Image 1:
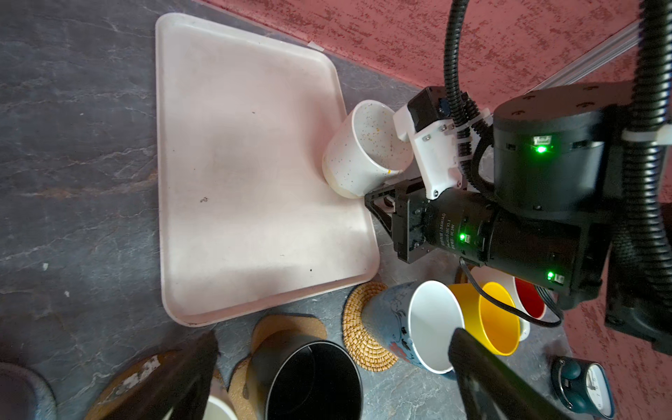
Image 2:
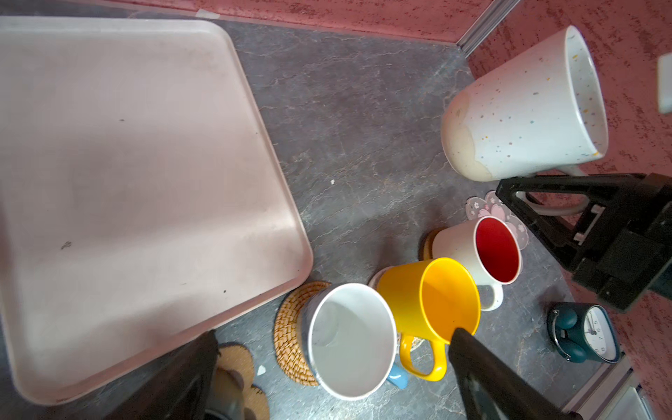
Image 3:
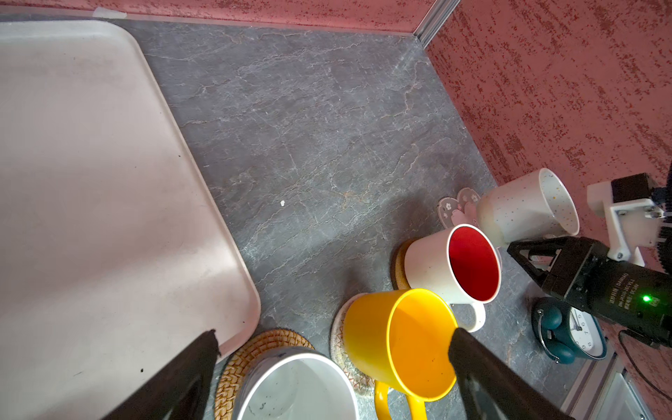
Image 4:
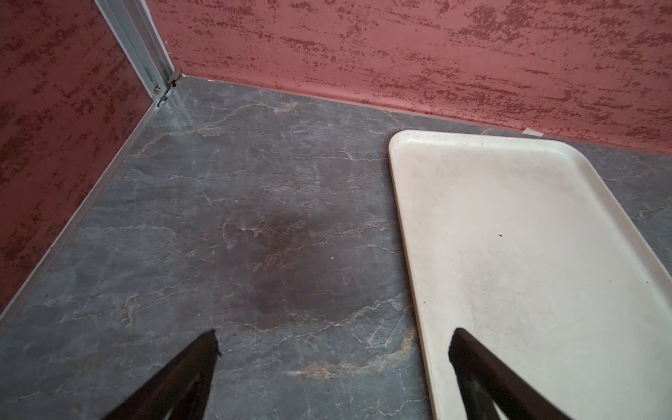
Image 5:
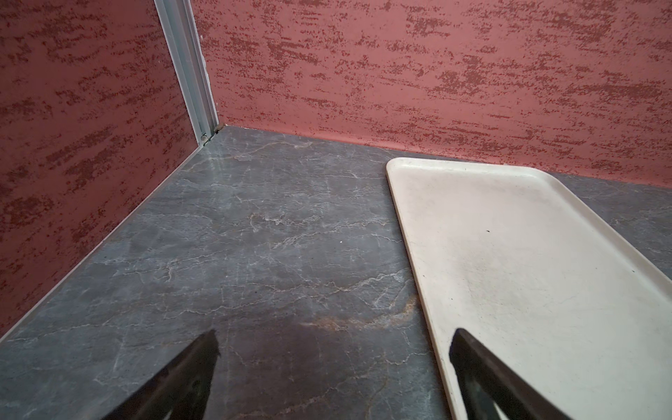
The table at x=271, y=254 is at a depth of 244 mm.
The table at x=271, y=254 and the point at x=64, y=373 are 159 mm apart.
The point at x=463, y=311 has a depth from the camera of 214 mm.
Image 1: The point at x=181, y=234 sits 260 mm from the camera.
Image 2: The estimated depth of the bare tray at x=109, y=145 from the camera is 268 mm.
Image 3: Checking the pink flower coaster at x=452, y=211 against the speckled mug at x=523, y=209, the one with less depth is the speckled mug.
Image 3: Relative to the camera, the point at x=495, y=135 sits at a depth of 546 mm.
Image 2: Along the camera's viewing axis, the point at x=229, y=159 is 313 mm out.
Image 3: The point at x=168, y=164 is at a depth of 266 mm.
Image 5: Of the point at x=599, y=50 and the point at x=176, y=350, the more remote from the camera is the point at x=599, y=50.
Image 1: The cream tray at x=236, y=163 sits 311 mm from the camera.
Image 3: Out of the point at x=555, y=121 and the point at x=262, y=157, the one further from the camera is the point at x=555, y=121.
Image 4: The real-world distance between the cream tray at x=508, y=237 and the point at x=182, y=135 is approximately 384 mm.
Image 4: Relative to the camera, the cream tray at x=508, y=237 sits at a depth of 253 mm.
